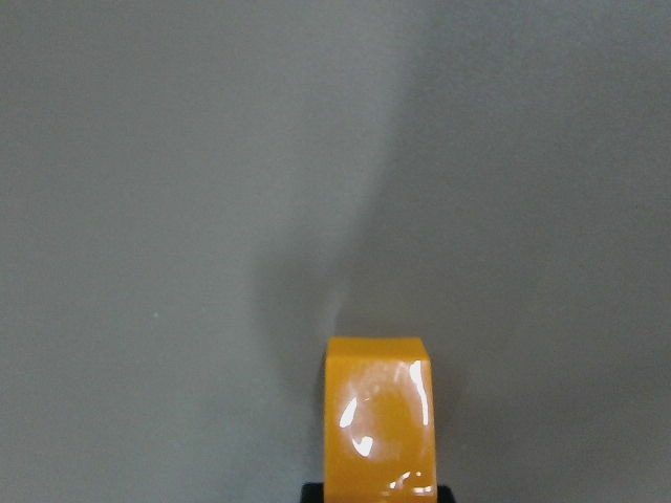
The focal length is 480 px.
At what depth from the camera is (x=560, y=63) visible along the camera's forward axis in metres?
0.15

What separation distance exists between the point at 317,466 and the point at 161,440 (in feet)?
0.21

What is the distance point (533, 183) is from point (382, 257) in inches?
2.18

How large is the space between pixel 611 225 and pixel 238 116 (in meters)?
0.13

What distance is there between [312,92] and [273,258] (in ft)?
0.20

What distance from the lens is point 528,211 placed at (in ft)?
0.53

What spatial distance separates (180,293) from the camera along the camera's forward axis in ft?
0.61

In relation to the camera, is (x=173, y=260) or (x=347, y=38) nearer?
(x=347, y=38)

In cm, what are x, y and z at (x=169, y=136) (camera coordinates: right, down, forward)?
(-6.2, -4.2, 17.9)

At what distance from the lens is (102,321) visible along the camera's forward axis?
19.4 centimetres

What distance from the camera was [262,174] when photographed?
175 mm

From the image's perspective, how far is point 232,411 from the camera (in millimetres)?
189

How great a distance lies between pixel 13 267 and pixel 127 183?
64mm

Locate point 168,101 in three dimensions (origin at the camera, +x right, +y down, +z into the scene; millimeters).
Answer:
(-62, -54, 177)

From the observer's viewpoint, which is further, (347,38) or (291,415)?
(291,415)

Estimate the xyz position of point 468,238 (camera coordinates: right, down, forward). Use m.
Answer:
(0.045, -0.004, 0.165)

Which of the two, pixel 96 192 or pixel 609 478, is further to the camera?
pixel 96 192

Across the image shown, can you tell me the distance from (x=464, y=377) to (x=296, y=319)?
0.06 m

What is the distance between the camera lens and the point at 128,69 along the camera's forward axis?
0.18 meters

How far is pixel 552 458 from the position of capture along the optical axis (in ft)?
0.56

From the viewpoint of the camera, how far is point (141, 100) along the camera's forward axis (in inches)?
7.04
